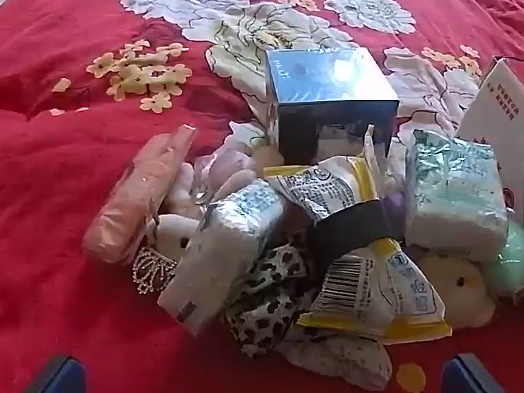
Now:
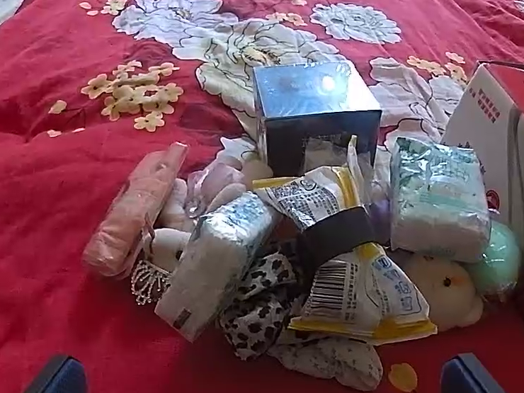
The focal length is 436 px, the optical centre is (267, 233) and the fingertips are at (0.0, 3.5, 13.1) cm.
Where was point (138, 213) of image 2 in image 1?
[142, 198]
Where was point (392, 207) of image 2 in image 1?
[407, 202]
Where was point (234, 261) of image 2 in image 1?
[244, 253]
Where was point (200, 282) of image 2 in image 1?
[208, 273]
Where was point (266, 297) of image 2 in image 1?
[275, 291]
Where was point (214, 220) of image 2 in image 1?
[224, 209]
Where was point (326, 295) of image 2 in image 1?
[338, 291]
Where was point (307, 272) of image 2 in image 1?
[318, 266]
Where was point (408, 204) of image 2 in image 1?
[425, 199]
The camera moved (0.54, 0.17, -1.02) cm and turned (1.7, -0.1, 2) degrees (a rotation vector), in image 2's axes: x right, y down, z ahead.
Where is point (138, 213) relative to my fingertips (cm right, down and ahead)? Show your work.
In image 1: (142, 198)
Lens distortion: small
With the camera's turn undone = (142, 198) rotated by (-1.7, 0.1, -2) degrees = (142, 215)
Parallax in x = 142 - 138 = 4 px, too small to triangulate
Depth ≈ 24.4 cm
Right of the camera ≈ -7.4 cm
Down from the camera ≈ -1.2 cm
Offset = (right, down, depth) - fingertips = (-7.4, -1.2, 24.4) - (0.0, 3.5, 13.1) = (-7.4, -4.7, 11.3) cm
If I closed now, would that point be between the fingertips? no
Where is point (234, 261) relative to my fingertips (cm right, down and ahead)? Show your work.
In image 1: (244, 253)
Lens distortion: small
With the camera's turn undone = (244, 253) rotated by (-1.7, 0.1, -2) degrees = (246, 267)
Parallax in x = 246 - 234 = 12 px
Pixels from centre = 246 - 267 = -21 px
Depth = (focal length * move right - pixels from centre * move ahead) / parallax = (436 * 0.54 - (-21) * (-1.02)) / 12 = (235.44 - 21.42) / 12 = 214.02 / 12 = 17.8 cm
Right of the camera = (x - centre x) * depth / focal length = (234 - 267) * 17.8 / 436 = -1.3 cm
Down from the camera = (y - centre y) * depth / focal length = (261 - 233) * 17.8 / 436 = 1.1 cm
Offset = (right, down, depth) - fingertips = (-1.3, 1.1, 17.8) - (0.0, 3.5, 13.1) = (-1.3, -2.4, 4.7) cm
If I closed now, would that point be between the fingertips? no
